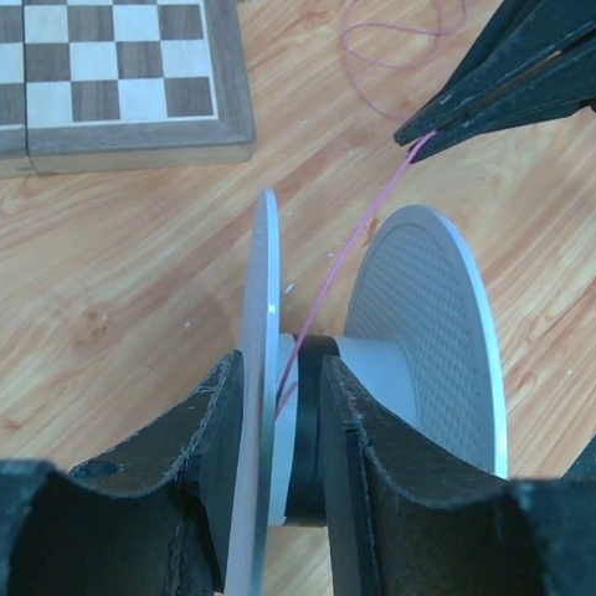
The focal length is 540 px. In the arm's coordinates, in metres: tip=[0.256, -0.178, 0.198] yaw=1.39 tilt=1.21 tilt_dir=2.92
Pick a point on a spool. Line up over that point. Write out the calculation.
Spool: pixel (417, 347)
Going straight down, the gripper lands at: (281, 365)
Offset right in the picture ≈ 0.053 m
Offset up in the picture ≈ 0.016 m
Picture right, in the arm's axes = (cos(yaw), sin(yaw)) = (cos(1.39), sin(1.39)) = (0.180, 0.984)
Picture up, in the arm's axes = (-sin(yaw), cos(yaw)) = (-0.984, 0.180)
Move = offset right × picture right + offset up × picture up = 0.053 × (0.180, 0.984) + 0.016 × (-0.984, 0.180) = (-0.006, 0.055) m
New position = tip + move = (0.256, -0.178) + (-0.006, 0.055) = (0.250, -0.123) m
Length of the move = √((-0.006)² + 0.055²) = 0.055 m
Lined up before moving (within 0.02 m)? 0.055 ≥ 0.02, so no
